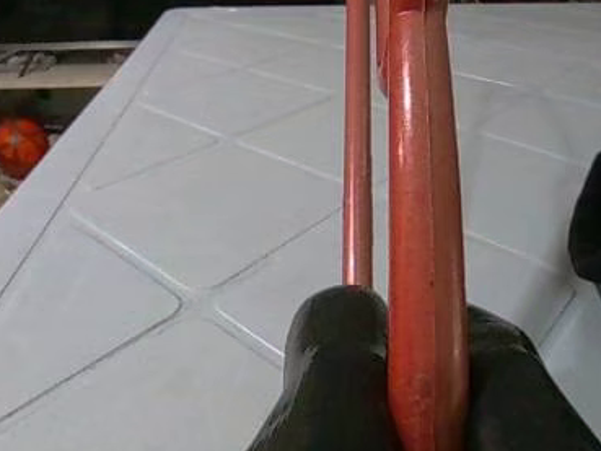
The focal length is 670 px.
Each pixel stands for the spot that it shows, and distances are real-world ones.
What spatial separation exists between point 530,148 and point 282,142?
138 millimetres

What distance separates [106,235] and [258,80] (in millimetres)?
258

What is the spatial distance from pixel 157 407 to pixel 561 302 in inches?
5.49

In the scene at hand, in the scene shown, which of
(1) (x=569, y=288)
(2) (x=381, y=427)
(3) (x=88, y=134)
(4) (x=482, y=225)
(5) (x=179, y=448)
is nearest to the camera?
(2) (x=381, y=427)

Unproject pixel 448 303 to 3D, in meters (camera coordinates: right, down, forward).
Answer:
(0.015, 0.008, 0.068)

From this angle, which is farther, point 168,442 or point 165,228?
point 165,228

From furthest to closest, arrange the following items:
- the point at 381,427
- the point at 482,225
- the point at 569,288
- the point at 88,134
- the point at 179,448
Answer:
the point at 88,134 → the point at 482,225 → the point at 569,288 → the point at 179,448 → the point at 381,427

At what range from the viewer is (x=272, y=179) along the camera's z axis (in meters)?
0.331

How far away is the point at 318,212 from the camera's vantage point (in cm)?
29.7

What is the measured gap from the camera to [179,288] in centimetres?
24.0

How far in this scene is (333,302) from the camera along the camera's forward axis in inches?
3.37

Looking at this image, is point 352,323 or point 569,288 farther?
point 569,288

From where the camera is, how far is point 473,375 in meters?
0.067

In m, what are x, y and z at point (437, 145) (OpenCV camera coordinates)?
(0.016, -0.009, 0.078)

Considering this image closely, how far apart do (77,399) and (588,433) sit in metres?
0.158

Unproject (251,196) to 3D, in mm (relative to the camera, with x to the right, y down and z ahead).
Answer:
(-22, -13, 315)

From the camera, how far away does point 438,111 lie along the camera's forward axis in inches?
3.16

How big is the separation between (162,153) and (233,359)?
0.628 ft

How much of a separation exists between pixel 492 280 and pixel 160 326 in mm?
118

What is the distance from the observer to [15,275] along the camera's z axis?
0.253 metres

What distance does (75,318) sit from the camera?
0.225 metres

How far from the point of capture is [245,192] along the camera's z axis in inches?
12.55

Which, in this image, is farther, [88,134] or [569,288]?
[88,134]
